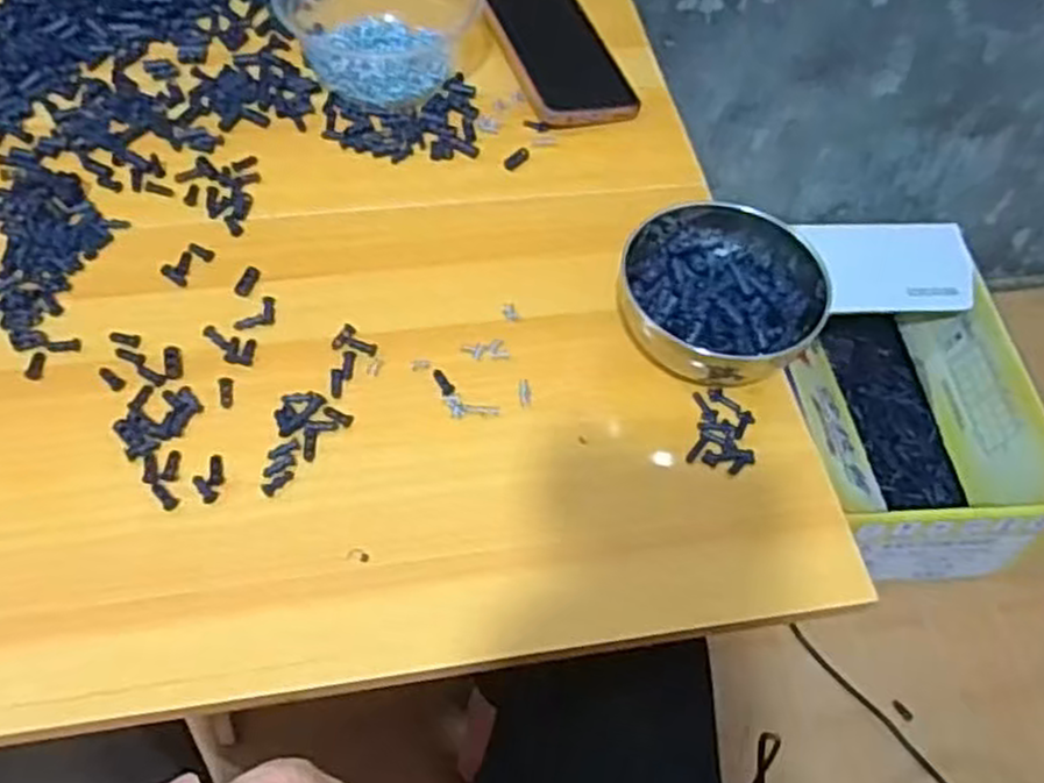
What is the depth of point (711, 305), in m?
0.48
